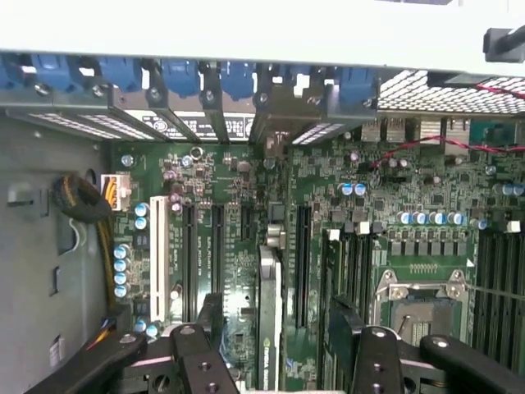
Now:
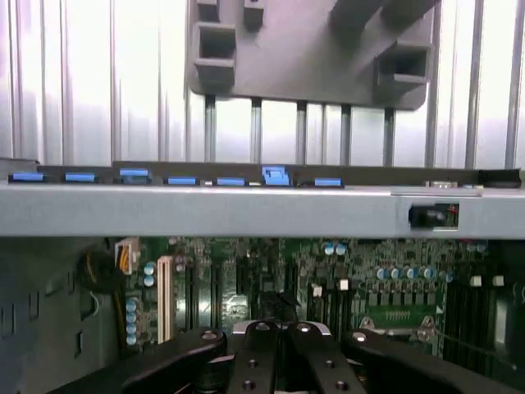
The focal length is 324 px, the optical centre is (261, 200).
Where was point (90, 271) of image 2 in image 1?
[68, 192]
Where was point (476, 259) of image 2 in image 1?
[511, 206]
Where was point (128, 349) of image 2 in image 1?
[116, 302]
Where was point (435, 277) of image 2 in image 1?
[465, 226]
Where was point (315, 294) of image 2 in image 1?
[331, 238]
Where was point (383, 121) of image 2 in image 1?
hidden
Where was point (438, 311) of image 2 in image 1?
[469, 264]
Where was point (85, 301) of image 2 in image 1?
[64, 235]
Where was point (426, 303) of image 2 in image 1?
[455, 253]
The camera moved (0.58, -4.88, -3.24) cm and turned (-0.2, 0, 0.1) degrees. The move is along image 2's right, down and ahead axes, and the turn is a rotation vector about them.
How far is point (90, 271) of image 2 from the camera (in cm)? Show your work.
In image 1: (68, 192)
Lens distortion: small
With the camera's turn undone = (68, 192) rotated by (0.2, 0, -0.1) degrees = (68, 191)
Parallax in y = 191 - 271 = -80 px
Pixels from centre = 191 - 200 = -9 px
Depth = (focal length * move down - pixels from centre * move ahead) / parallax = (324 * (-4.88) - (-9) * (-3.24)) / (-80) = (-1581.12 - 29.16) / (-80) = -1610.28 / (-80) = 20.1 cm
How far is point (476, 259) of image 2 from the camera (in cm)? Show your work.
In image 1: (511, 206)
Lens distortion: small
With the camera's turn undone = (511, 206) rotated by (0.2, 0, -0.1) degrees = (511, 204)
Parallax in y = 204 - 259 = -55 px
Pixels from centre = 204 - 200 = 4 px
Depth = (focal length * move down - pixels from centre * move ahead) / parallax = (324 * (-4.88) - 4 * (-3.24)) / (-55) = (-1581.12 - (-12.96)) / (-55) = -1568.16 / (-55) = 28.5 cm
